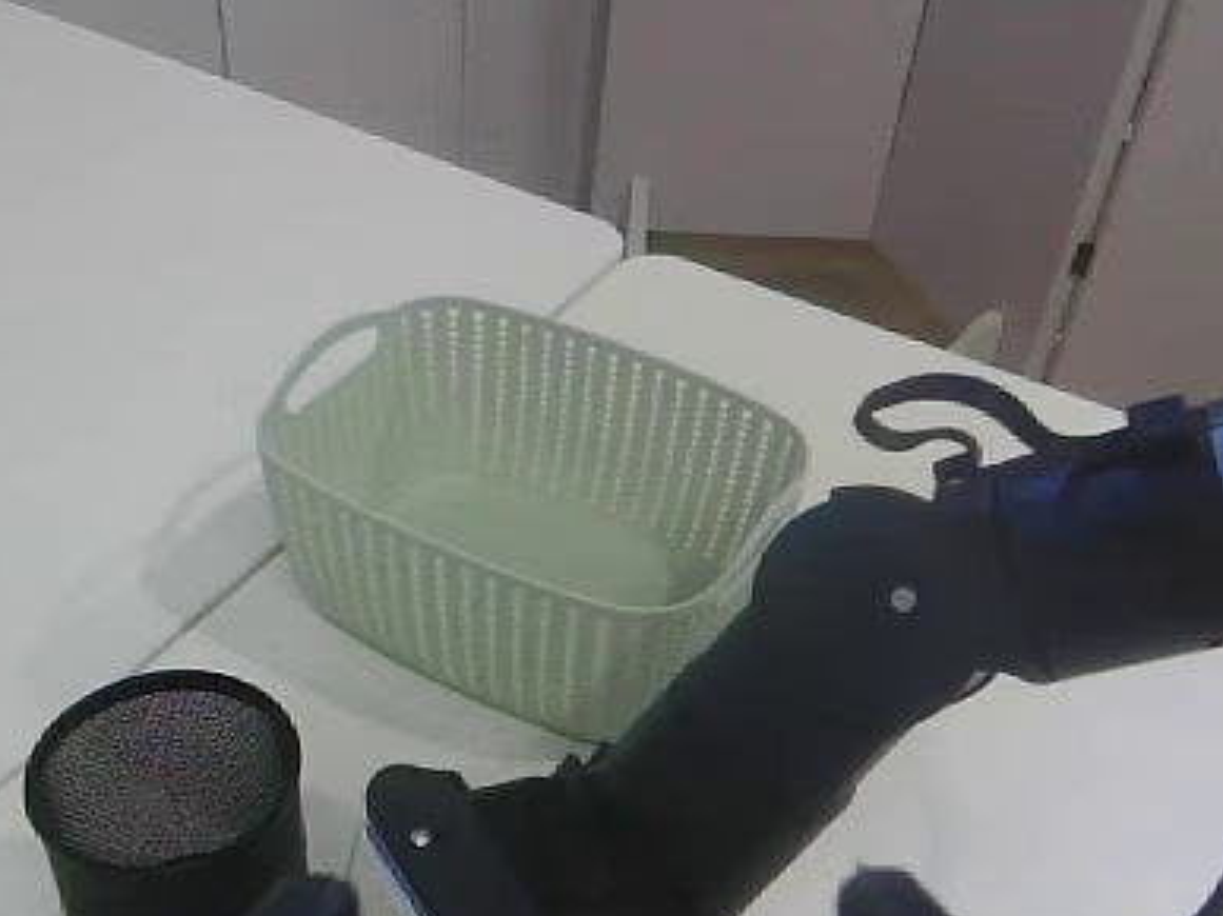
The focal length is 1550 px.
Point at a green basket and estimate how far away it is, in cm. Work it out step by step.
Pixel: (519, 503)
Opposite edges: (435, 681), (587, 333)
Span in the image = sqrt((587 - 435)^2 + (681 - 333)^2) = 380 px
Physical span ≈ 17.2 cm
Depth = focal length * physical span / span in the image = 1550 * 17.2 / 380 = 70.2 cm
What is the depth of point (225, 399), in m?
0.789
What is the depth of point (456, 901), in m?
0.392
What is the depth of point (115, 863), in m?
0.465
